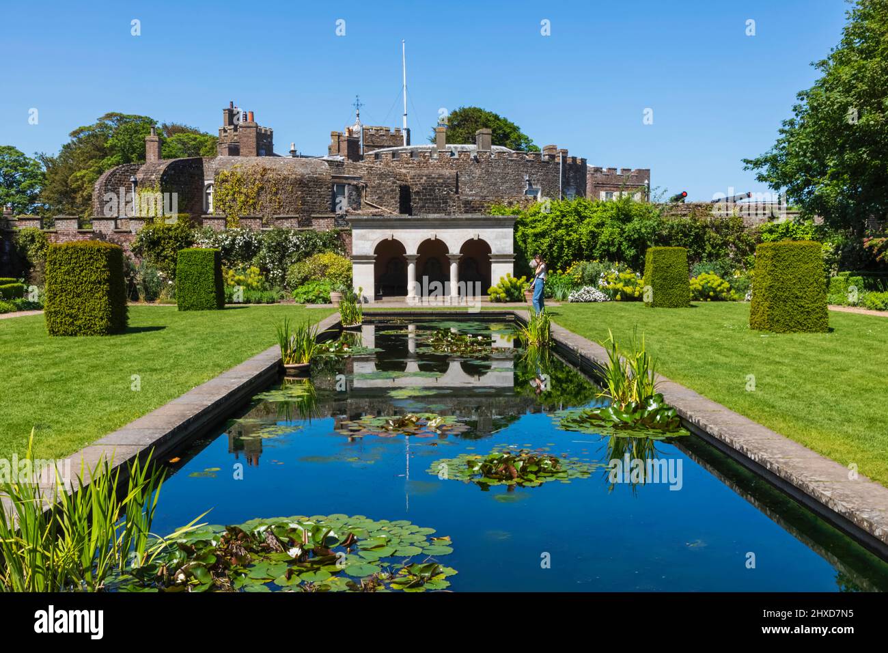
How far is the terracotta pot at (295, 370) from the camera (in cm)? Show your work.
Endpoints: (283, 370), (310, 369)
Actual size: about 36.6 cm
Size in the image = sqrt((310 - 283)^2 + (370 - 369)^2) = 27 px
Focal length: about 760 px
Depth = focal length * actual size / size in the image = 760 * 36.6 / 27 = 1030.2 cm
